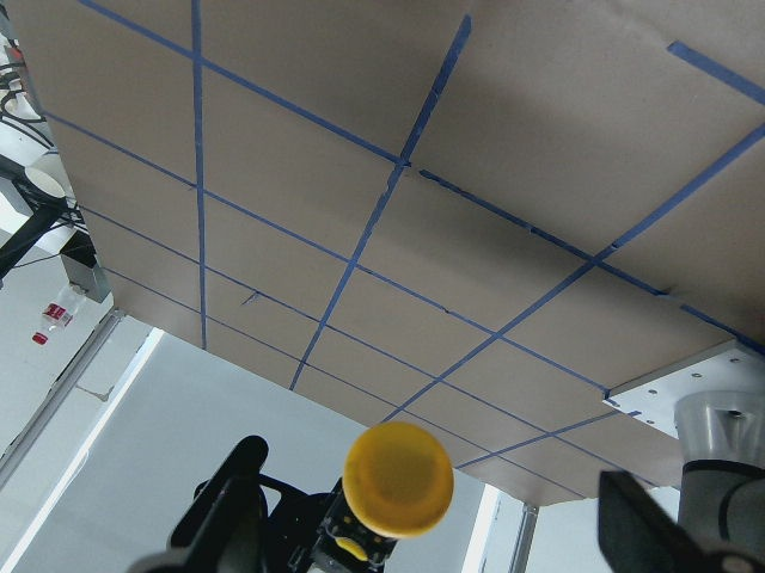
Operator: how far in front of the tool tip is the cap near (397, 474), along the approach
Robot: 1.6 in
Operator: Lateral shift needed to align the end effector with the cap near (397, 474)?
Robot: Left 0.3 in
